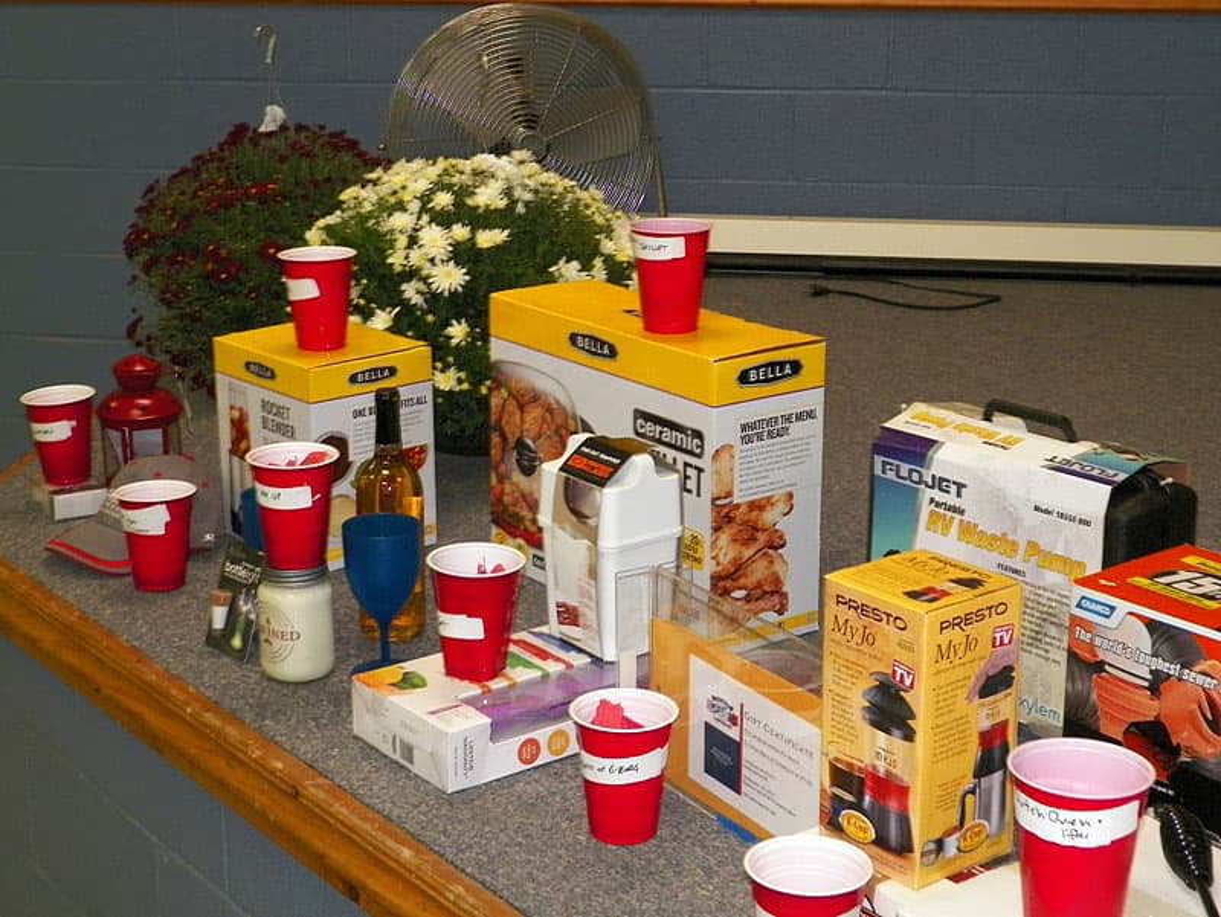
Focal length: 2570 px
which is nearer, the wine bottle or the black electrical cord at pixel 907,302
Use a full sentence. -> Looking at the wine bottle and the black electrical cord at pixel 907,302, what sits nearer the lens is the wine bottle.
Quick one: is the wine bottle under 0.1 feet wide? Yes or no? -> No.
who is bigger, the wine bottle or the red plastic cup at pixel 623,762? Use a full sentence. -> Between the wine bottle and the red plastic cup at pixel 623,762, the physically larger object is the wine bottle.
